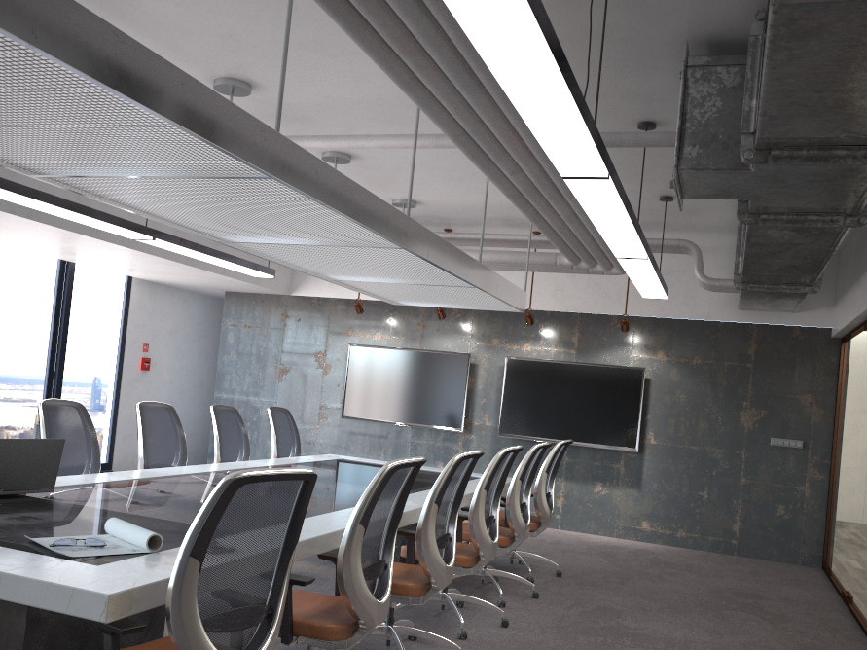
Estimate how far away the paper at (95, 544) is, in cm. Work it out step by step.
Endpoints: (33, 542), (158, 533)
True span ≈ 46.6 cm
Apparent span = √((158 - 33)² + (542 - 533)²) = 125 px
Focal length ≈ 860 px
Distance = focal length × true span / apparent span = 860 × 46.6 / 125 = 320.6 cm
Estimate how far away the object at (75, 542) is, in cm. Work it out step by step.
Endpoints: (50, 544), (106, 543)
True span ≈ 20.6 cm
Apparent span = √((106 - 50)² + (544 - 543)²) = 56 px
Distance = focal length × true span / apparent span = 860 × 20.6 / 56 = 316.4 cm
